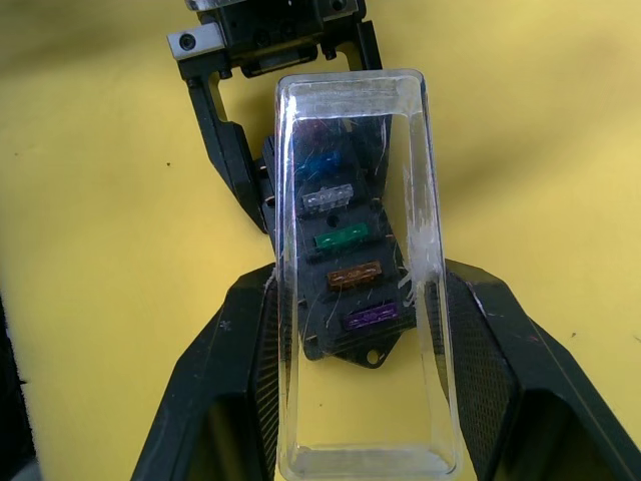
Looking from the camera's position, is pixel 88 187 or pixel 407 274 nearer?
pixel 407 274

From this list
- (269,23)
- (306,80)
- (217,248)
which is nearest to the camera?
(306,80)

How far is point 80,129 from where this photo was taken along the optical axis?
0.626 ft

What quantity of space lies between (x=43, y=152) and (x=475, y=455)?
0.709 feet

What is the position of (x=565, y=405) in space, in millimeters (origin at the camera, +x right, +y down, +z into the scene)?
(36, 25, 56)

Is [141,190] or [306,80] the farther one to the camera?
[141,190]

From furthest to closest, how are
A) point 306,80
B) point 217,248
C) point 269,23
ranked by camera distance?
point 217,248 → point 269,23 → point 306,80

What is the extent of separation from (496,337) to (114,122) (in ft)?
0.649

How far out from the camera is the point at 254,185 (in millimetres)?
164

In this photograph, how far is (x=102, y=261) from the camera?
0.171 m

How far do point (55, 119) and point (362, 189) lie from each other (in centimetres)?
17.0

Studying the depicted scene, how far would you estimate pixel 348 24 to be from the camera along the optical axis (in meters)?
0.158

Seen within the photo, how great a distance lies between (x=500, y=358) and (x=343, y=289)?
5.6 centimetres

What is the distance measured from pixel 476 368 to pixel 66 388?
0.529 feet

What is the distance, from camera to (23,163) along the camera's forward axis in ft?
0.607

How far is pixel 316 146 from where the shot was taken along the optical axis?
0.356 ft

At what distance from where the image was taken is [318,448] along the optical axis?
0.093 m

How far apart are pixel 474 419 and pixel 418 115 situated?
0.070 m

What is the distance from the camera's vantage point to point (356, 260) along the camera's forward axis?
114 mm

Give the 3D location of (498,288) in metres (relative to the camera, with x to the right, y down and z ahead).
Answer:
(0.034, 0.010, 0.074)

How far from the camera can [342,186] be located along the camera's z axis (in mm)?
114

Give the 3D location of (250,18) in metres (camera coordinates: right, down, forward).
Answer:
(-0.026, -0.079, 0.140)

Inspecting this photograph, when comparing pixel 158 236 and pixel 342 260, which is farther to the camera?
pixel 158 236
